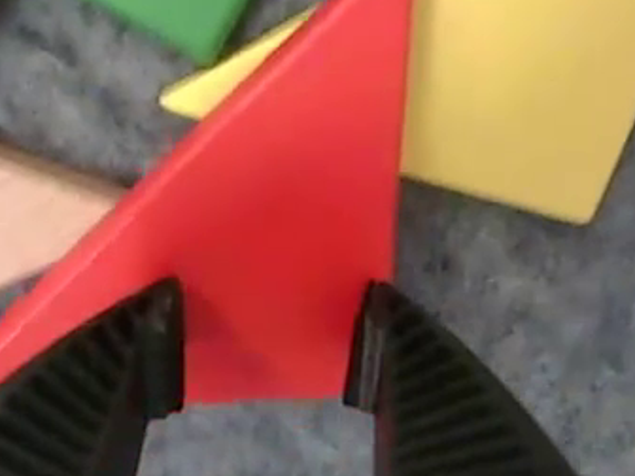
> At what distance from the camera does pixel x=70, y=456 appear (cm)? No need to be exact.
9 cm
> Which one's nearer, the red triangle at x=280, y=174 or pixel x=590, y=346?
The red triangle at x=280, y=174
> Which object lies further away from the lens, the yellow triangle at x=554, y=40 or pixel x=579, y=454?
Pixel x=579, y=454
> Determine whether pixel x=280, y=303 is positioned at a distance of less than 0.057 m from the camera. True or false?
False
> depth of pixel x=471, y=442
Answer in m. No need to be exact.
0.10 m
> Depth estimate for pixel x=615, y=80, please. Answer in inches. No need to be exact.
5 in
